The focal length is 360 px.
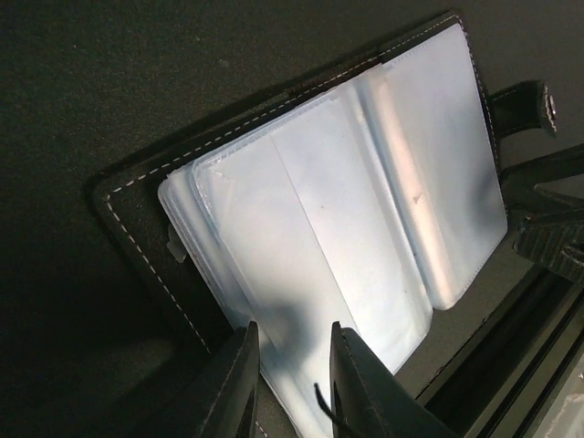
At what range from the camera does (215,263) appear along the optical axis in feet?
0.281

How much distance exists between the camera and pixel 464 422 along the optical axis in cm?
17.7

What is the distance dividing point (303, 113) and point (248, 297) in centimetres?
5.0

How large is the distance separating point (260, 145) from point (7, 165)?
53 millimetres

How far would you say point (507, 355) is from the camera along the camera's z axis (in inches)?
7.99

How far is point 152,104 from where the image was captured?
0.278 ft

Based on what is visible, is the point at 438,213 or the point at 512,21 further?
the point at 512,21

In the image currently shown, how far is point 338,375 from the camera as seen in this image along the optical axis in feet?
0.275

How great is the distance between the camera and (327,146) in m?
0.100

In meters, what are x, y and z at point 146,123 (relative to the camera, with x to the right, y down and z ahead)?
(-0.035, -0.023, 0.084)

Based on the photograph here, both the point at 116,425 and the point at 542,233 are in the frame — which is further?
the point at 542,233

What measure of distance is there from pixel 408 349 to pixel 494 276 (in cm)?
8.1

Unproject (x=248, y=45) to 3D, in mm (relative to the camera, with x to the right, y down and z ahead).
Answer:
(-12, -48, 98)

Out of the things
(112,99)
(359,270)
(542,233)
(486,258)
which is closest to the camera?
(112,99)

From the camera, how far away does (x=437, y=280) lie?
0.135 metres

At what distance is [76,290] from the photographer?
79 millimetres

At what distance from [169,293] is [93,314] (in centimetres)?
1.7
